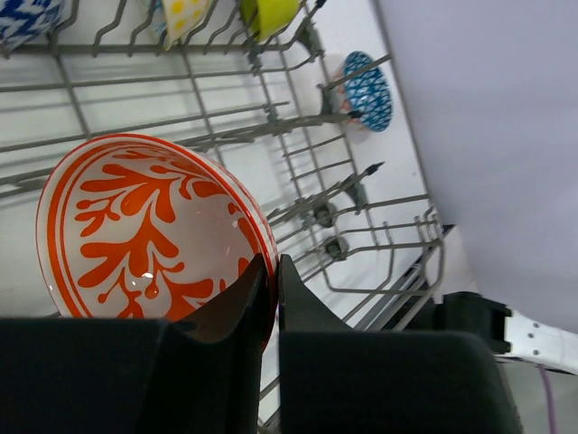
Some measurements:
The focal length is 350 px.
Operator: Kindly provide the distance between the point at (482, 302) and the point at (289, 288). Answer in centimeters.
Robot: about 46.5 cm
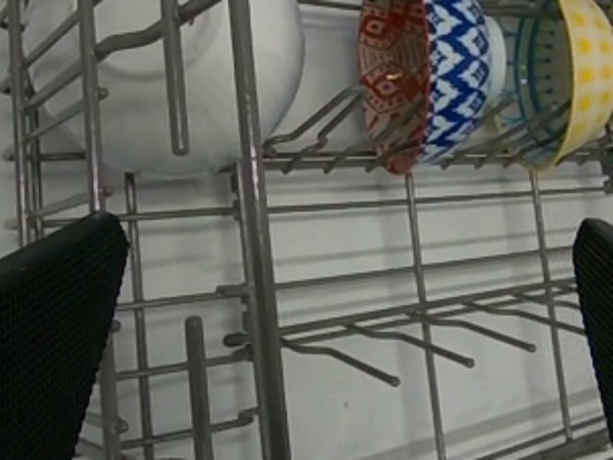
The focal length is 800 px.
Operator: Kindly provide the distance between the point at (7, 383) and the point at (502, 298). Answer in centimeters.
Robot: about 45.3 cm
